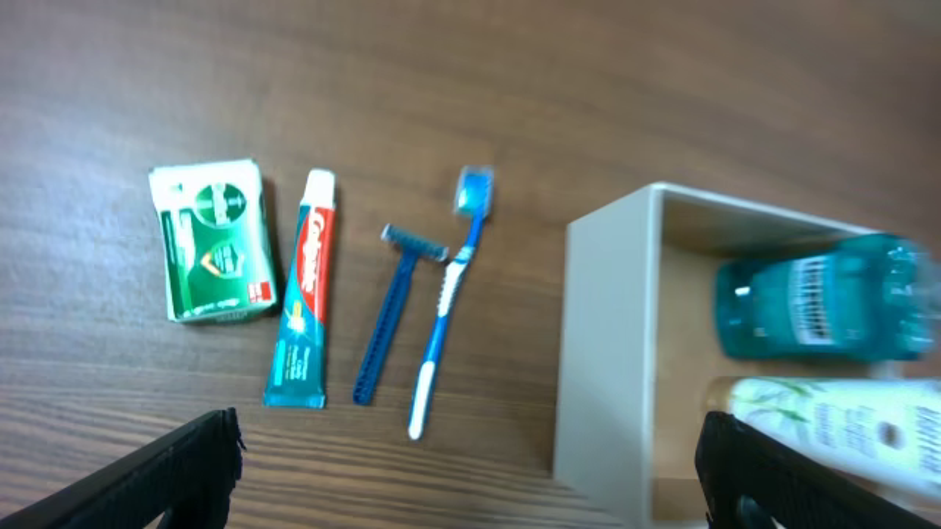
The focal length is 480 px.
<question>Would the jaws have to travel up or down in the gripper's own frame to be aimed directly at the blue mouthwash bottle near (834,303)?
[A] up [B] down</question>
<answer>B</answer>
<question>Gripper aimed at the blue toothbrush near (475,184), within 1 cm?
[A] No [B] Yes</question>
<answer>A</answer>
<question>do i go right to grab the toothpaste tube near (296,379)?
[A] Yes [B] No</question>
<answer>B</answer>
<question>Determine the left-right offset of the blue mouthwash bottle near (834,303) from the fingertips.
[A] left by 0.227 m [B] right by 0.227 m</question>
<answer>B</answer>
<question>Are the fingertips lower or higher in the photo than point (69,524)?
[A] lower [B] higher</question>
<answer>B</answer>
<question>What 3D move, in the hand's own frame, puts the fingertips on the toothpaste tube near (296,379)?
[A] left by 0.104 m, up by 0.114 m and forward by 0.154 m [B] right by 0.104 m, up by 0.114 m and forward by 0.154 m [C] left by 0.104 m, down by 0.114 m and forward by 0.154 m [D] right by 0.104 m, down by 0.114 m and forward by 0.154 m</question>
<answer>C</answer>
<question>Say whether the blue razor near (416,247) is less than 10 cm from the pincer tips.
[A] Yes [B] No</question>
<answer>B</answer>
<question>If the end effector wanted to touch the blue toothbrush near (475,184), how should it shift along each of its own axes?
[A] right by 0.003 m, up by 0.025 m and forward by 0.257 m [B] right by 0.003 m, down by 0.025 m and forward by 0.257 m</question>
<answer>B</answer>
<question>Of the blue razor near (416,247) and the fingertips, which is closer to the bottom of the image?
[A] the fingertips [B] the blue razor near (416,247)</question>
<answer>A</answer>
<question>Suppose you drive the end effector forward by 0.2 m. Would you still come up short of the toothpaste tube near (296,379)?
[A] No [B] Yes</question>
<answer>A</answer>
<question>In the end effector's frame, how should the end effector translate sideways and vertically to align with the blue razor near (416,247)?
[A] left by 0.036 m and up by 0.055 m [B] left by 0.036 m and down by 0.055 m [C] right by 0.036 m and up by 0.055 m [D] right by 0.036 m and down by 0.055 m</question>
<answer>B</answer>
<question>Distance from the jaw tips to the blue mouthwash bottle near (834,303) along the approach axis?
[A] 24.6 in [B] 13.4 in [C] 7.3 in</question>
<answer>C</answer>
